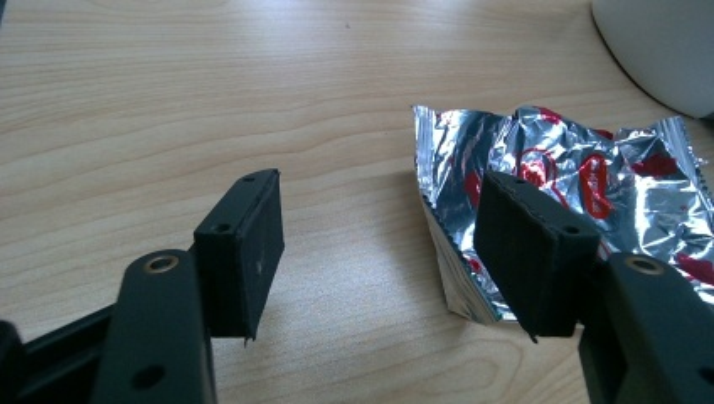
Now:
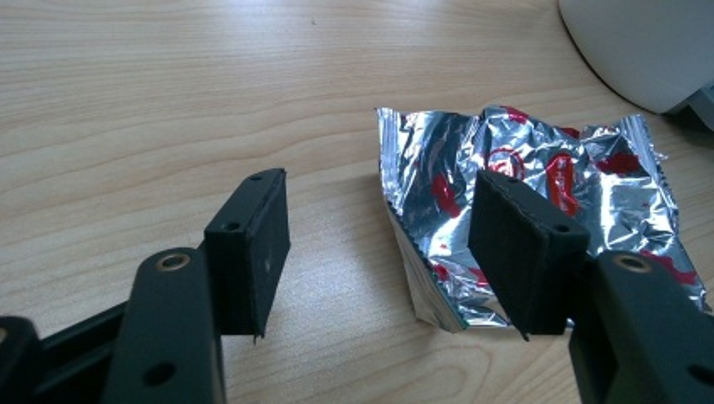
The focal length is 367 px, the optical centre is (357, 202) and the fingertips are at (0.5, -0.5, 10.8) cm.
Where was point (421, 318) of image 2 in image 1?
[453, 311]
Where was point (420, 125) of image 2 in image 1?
[454, 123]
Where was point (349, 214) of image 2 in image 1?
[383, 208]
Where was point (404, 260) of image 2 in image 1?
[438, 253]
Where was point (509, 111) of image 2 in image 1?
[542, 112]
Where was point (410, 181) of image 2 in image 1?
[444, 177]
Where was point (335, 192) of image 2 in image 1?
[370, 187]
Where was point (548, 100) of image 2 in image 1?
[581, 102]
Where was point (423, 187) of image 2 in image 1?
[456, 184]
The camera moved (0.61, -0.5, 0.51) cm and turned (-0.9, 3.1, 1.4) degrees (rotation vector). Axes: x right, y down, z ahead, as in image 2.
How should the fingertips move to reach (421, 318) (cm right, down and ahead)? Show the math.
In image 1: (453, 311)
Lens distortion: small
Without the rotation = (453, 311) rotated by (0.9, -3.1, -1.4) degrees = (434, 301)
Parallax in y = 301 − 318 = -17 px
Pixels from centre = 301 − 202 = 99 px
Depth = (focal length × move down − pixels from centre × move ahead) / parallax = (367 × (-0.5) − 99 × 0.51) / (-17) = (-183.5 − 50.49) / (-17) = -233.99 / (-17) = 13.8 cm
Right of the camera = (x − centre x) × depth / focal length = (421 − 357) × 13.8 / 367 = 2.4 cm
Down from the camera = (y − centre y) × depth / focal length = (318 − 202) × 13.8 / 367 = 4.4 cm
From the fingertips = (right, down, depth) − fingertips = (2.4, 4.4, 13.8) − (0.5, -0.5, 10.8) = (1.9, 4.9, 3.0) cm
Would closing now pinch that exact spot? no
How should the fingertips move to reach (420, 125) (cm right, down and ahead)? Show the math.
In image 1: (454, 123)
Lens distortion: small, but the shift is too small to rely on once the turn is undone
Estimated depth ≈ 14.9 cm
Right of the camera = (x − centre x) × depth / focal length = (420 − 357) × 14.9 / 367 = 2.6 cm
Down from the camera = (y − centre y) × depth / focal length = (125 − 202) × 14.9 / 367 = -3.1 cm
From the fingertips = (right, down, depth) − fingertips = (2.6, -3.1, 14.9) − (0.5, -0.5, 10.8) = (2.1, -2.6, 4.1) cm
Would closing now pinch that exact spot? no
